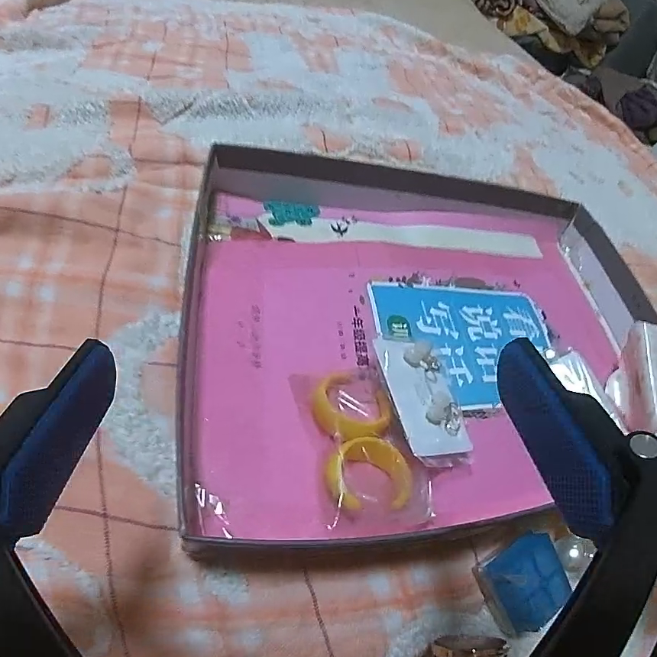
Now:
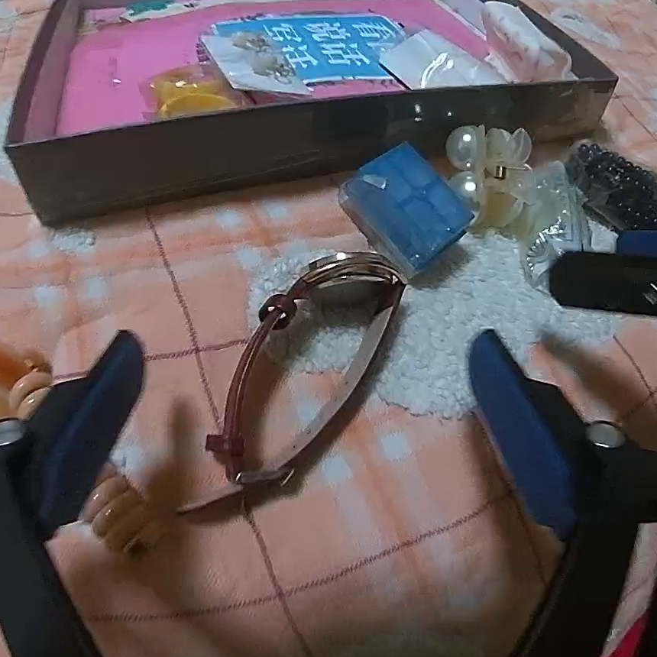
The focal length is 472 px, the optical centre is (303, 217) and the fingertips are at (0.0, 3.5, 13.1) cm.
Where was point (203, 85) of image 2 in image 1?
[371, 420]
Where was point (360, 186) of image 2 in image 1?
[500, 578]
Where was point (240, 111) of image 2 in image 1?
[428, 531]
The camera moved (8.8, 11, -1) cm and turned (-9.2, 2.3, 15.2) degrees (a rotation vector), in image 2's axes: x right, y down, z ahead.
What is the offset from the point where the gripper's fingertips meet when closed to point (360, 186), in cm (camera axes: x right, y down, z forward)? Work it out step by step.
Match in image 1: (500, 578)
Lens distortion: too large to triangulate
Depth ≈ 17.1 cm
Right of the camera = (x - centre x) * depth / focal length = (360 - 303) * 17.1 / 472 = 2.1 cm
Down from the camera = (y - centre y) * depth / focal length = (186 - 217) * 17.1 / 472 = -1.1 cm
Offset = (right, down, depth) - fingertips = (2.1, -1.1, 17.1) - (0.0, 3.5, 13.1) = (2.1, -4.6, 4.0) cm
Would closing now pinch that exact spot? no
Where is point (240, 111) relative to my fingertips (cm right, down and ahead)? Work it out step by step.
Match in image 1: (428, 531)
Lens distortion: too large to triangulate
Depth ≈ 16.1 cm
Right of the camera = (x - centre x) * depth / focal length = (240 - 303) * 16.1 / 472 = -2.1 cm
Down from the camera = (y - centre y) * depth / focal length = (111 - 217) * 16.1 / 472 = -3.6 cm
Offset = (right, down, depth) - fingertips = (-2.1, -3.6, 16.1) - (0.0, 3.5, 13.1) = (-2.1, -7.1, 3.0) cm
Would closing now pinch that exact spot? no
